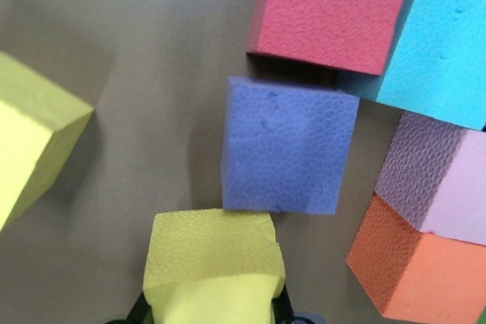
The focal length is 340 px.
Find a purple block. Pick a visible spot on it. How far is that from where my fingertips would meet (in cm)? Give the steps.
Where the fingertips would meet: pixel (216, 292), depth ≈ 16.4 cm
Purple block: pixel (288, 146), depth ≈ 15.9 cm
Ahead = object depth - fingertip depth = 15.9 - 16.4 = -0.5 cm
Right of the fingertips ≈ 3.4 cm
Down from the fingertips ≈ -7.0 cm
Distance = √(ahead² + right² + down²) = √((-0.5)² + 3.4² + (-7.0)²) = 7.8 cm
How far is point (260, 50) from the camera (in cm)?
14.7
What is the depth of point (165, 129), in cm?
21.6
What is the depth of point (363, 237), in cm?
24.4
